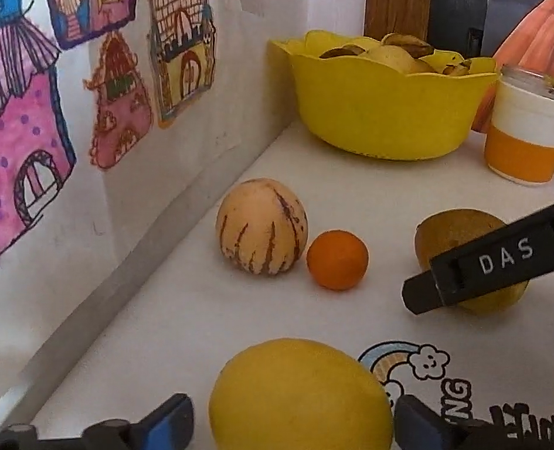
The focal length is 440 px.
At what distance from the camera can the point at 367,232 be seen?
0.29 m

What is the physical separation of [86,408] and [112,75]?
139 mm

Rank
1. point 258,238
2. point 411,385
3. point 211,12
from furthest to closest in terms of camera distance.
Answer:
1. point 211,12
2. point 258,238
3. point 411,385

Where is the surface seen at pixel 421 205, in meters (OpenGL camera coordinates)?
(0.111, 0.017, -0.324)

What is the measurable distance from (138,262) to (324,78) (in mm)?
215

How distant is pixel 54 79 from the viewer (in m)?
0.14

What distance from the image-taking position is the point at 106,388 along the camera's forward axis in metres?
0.17

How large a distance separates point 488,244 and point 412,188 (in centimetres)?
22.2

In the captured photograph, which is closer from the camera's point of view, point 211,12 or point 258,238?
point 258,238

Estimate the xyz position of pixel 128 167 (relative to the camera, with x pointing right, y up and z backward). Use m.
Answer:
(-0.069, 0.029, -0.195)

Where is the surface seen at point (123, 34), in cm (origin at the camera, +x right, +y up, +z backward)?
(-6.7, 8.7, -17.3)

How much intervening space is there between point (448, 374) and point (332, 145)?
0.906 feet

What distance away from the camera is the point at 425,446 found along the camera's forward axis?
0.323 ft

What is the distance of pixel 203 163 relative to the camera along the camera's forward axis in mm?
287

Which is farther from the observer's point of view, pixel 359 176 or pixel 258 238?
pixel 359 176

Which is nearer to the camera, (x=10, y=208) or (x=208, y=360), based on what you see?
(x=10, y=208)

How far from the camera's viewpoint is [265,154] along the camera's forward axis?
1.299 ft

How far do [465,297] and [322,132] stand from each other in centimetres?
27.0

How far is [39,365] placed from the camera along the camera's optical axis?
15.4cm

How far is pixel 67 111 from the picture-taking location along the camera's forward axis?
150 mm

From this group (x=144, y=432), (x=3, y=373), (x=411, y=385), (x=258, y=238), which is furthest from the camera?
(x=258, y=238)

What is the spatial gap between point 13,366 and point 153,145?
12.6 centimetres

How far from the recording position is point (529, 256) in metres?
0.12
